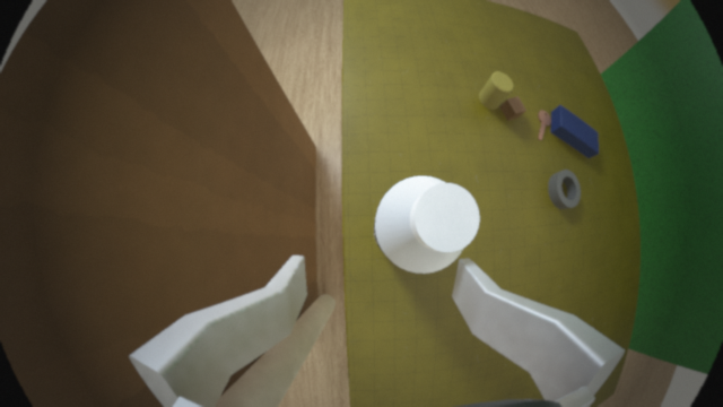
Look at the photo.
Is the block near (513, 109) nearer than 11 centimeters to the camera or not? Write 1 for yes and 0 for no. 0
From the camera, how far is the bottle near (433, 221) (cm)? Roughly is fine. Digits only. 10
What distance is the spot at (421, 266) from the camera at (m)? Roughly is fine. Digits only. 0.13
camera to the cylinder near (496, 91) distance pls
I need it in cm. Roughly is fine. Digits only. 23
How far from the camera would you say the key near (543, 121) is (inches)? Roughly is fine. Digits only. 10
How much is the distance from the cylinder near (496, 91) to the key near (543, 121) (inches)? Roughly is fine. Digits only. 4
